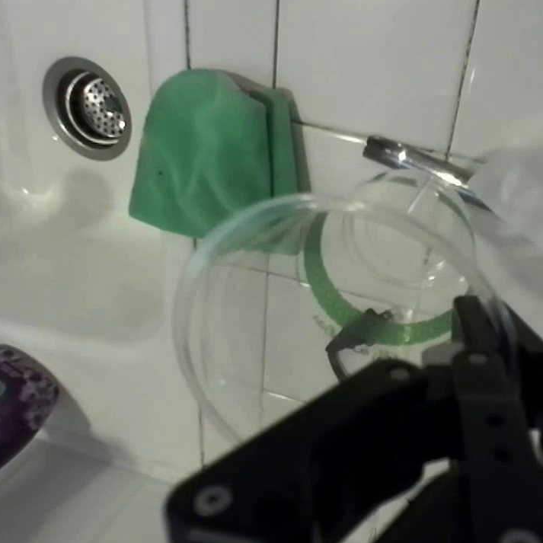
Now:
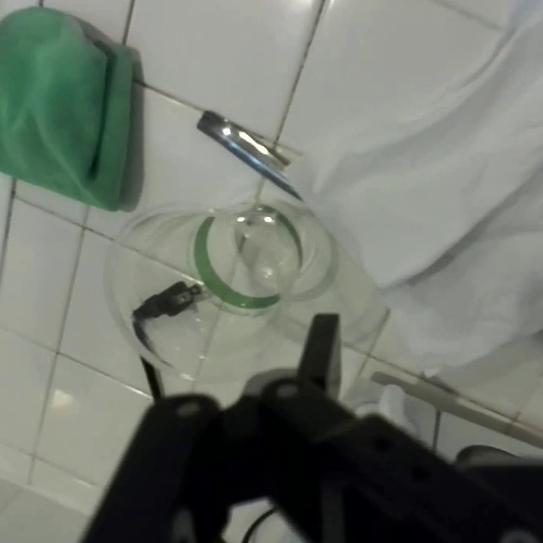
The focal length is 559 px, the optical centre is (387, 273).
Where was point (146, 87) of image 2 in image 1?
[304, 125]
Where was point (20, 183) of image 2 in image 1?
[200, 241]
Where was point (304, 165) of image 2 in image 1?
[488, 172]
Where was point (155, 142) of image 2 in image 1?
[322, 178]
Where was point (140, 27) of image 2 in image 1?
[287, 67]
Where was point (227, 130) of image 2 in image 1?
[402, 155]
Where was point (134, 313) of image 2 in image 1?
[329, 346]
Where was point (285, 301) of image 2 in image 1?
hidden
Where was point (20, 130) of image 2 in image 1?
[196, 195]
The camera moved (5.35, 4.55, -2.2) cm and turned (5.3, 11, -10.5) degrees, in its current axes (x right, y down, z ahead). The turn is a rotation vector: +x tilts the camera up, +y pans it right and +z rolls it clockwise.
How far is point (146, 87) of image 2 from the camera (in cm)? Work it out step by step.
Match in image 1: (304, 125)
Lens distortion: small
Corrected for the turn = (304, 125) rotated by (-5.3, -11, 10.5) degrees = (218, 151)
Parallax in x = 218 - 146 = 72 px
Pixels from centre = 218 - 387 = -169 px
Depth = (focal length * move right - pixels from centre * move ahead) / parallax = (559 * 5.35 - (-169) * (-2.2)) / 72 = (2990.65 - 371.8) / 72 = 2618.85 / 72 = 36.4 cm
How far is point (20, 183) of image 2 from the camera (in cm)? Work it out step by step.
Match in image 1: (200, 241)
Lens distortion: small
Corrected for the turn = (200, 241) rotated by (-5.3, -11, 10.5) degrees = (78, 245)
Parallax in y = 245 - 183 = 62 px
Pixels from centre = 245 - 273 = -28 px
Depth = (focal length * move down - pixels from centre * move ahead) / parallax = (559 * 4.55 - (-28) * (-2.2)) / 62 = (2543.45 - 61.6) / 62 = 2481.85 / 62 = 40.0 cm
